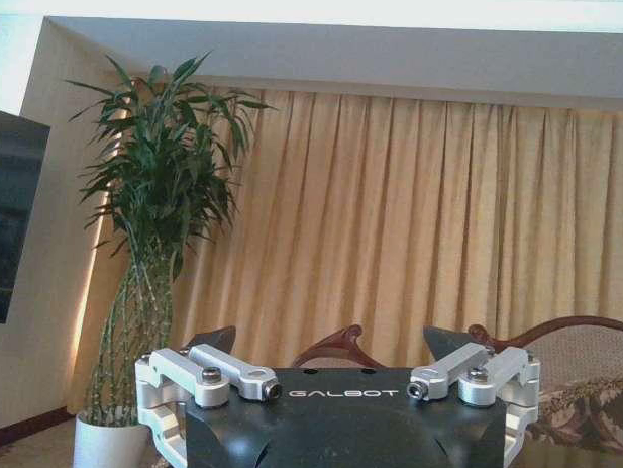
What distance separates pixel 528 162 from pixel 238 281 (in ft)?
6.399

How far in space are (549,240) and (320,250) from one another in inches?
54.31

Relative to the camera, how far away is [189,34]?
6.899ft

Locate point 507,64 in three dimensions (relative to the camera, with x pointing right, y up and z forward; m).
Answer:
(0.986, 0.854, 2.006)

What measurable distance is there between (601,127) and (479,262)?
1158mm

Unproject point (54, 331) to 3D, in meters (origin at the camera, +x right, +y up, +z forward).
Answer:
(-1.568, -0.591, 2.386)

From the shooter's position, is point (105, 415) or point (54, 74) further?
point (54, 74)

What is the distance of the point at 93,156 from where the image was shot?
2.540 m

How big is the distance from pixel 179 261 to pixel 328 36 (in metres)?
1.362

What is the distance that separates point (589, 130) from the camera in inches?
96.86

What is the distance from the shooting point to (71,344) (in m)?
2.520

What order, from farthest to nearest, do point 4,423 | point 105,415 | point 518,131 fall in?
point 518,131
point 4,423
point 105,415

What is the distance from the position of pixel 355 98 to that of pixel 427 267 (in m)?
1.199

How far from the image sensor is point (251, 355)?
2462 mm

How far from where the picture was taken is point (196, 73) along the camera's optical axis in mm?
2508

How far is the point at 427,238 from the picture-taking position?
241.9cm

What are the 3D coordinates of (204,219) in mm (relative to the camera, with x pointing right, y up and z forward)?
(-593, 78, 2205)

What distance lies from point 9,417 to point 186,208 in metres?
1.565

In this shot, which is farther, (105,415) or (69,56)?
(69,56)

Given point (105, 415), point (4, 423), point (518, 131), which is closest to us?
point (105, 415)

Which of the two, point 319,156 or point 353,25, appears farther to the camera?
point 319,156

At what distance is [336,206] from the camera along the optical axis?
253.8cm

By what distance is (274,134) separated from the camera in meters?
2.675
